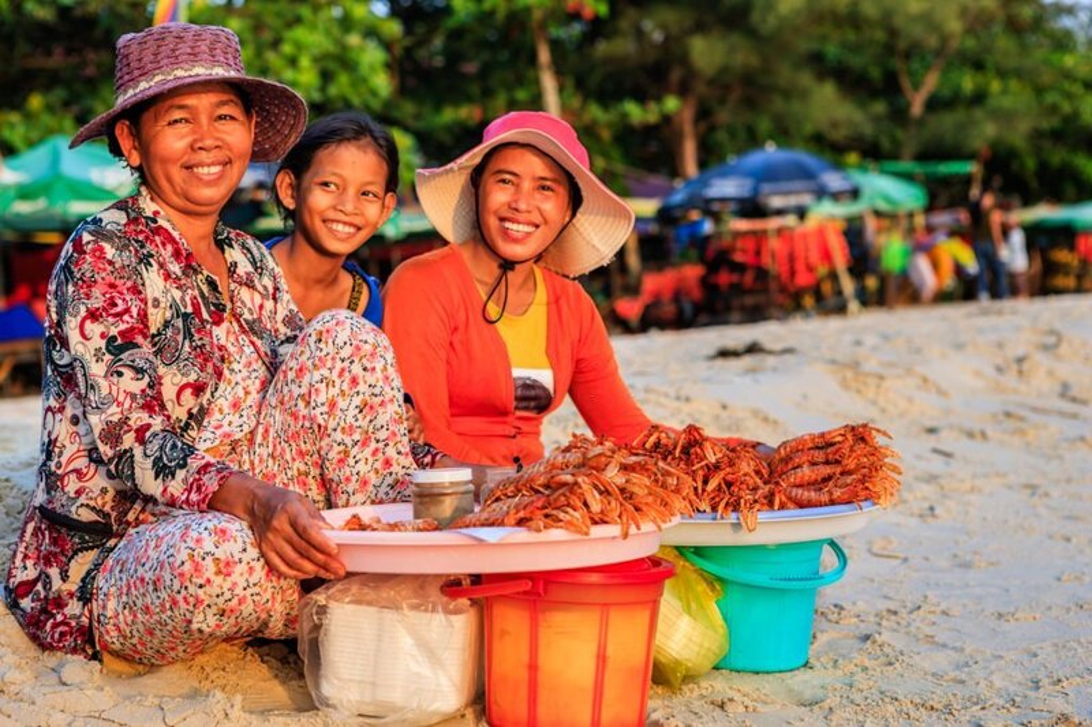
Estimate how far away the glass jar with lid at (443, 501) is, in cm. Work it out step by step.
Edge pixels: (411, 497), (474, 497)
Real size ≈ 13.3 cm
Apparent size = 474 - 411 = 63 px
Focal length ≈ 1240 px
Distance from the camera = focal length × real size / apparent size = 1240 × 13.3 / 63 = 261.8 cm
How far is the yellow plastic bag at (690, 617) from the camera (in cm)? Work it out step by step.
Edge pixels: (676, 549), (671, 687)
Real size ≈ 33.1 cm
Apparent size = √((676 - 671)² + (687 - 549)²) = 138 px
Distance from the camera = focal length × real size / apparent size = 1240 × 33.1 / 138 = 297.4 cm
